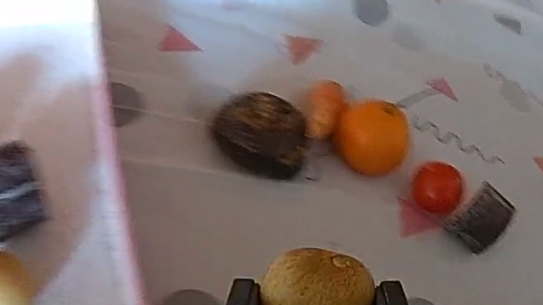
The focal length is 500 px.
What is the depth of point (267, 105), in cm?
24.2
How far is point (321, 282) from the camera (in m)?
0.11
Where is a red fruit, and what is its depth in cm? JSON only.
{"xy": [438, 185], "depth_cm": 25.7}
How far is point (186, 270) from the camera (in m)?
0.20
